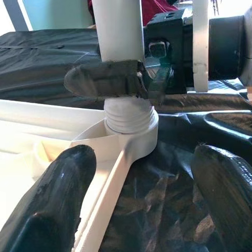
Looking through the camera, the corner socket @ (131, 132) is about 18.2 cm away.
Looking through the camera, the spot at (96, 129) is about 19.3 cm away.
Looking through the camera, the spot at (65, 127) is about 22.5 cm away.
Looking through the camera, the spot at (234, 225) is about 6.6 cm away.
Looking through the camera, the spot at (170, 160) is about 19.5 cm away.
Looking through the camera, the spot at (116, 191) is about 16.4 cm away.
